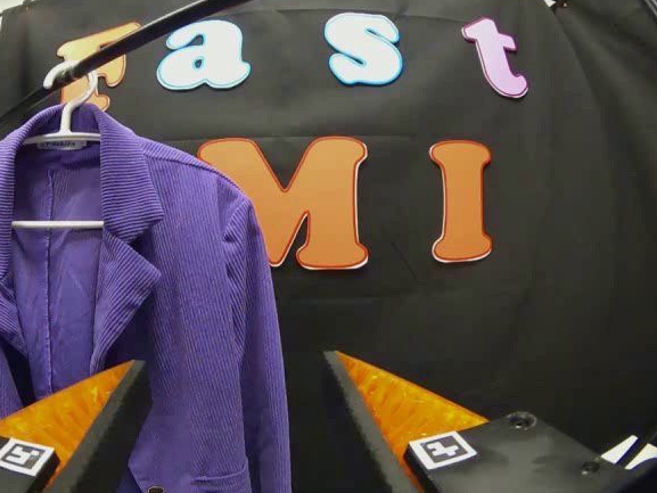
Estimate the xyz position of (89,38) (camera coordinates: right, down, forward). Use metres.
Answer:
(-0.657, -0.688, 0.715)

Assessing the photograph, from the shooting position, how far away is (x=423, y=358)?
0.83m

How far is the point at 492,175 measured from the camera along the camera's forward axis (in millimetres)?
845

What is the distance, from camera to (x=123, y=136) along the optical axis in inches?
11.83

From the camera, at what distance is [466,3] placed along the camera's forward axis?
2.749ft

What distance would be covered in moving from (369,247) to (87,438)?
0.76m

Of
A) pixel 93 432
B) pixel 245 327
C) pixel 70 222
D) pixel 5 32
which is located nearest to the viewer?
pixel 93 432

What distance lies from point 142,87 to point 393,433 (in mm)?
966

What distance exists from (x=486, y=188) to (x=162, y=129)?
0.82 metres

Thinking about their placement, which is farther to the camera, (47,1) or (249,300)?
(47,1)

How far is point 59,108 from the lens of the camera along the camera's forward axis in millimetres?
277

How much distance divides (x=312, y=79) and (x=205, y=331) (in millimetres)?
724

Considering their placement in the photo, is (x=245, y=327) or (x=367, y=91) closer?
(x=245, y=327)

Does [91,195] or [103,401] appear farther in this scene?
[91,195]

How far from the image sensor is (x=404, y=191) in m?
0.82

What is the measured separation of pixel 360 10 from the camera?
2.628ft

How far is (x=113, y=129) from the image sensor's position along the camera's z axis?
295 millimetres

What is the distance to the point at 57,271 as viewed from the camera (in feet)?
0.95

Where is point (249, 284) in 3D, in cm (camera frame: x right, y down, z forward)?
(-8.1, 4.6, 37.6)

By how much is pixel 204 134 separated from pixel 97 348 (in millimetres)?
648

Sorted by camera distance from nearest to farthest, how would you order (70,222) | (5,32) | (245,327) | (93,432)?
(93,432) < (70,222) < (245,327) < (5,32)

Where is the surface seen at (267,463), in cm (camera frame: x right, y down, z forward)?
(-5.2, 31.0, 37.5)

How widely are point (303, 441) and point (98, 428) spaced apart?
0.89 m
